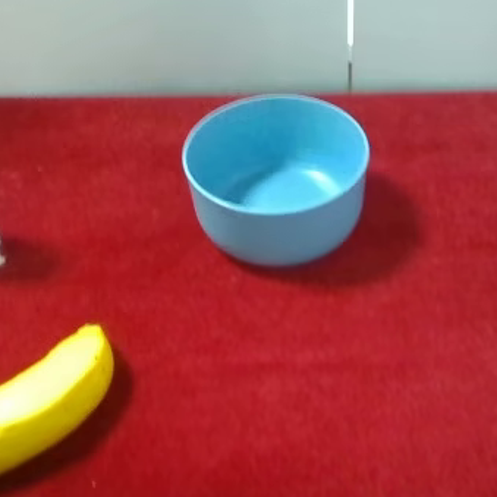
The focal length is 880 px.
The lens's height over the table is 387 millimetres.
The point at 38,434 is 20 millimetres above the table.
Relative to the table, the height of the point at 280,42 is 36 millimetres.
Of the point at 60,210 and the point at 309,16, the point at 309,16 is higher.
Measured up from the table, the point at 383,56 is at 21 millimetres.
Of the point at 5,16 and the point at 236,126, the point at 5,16 is higher.
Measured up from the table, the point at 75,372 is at 28 millimetres.
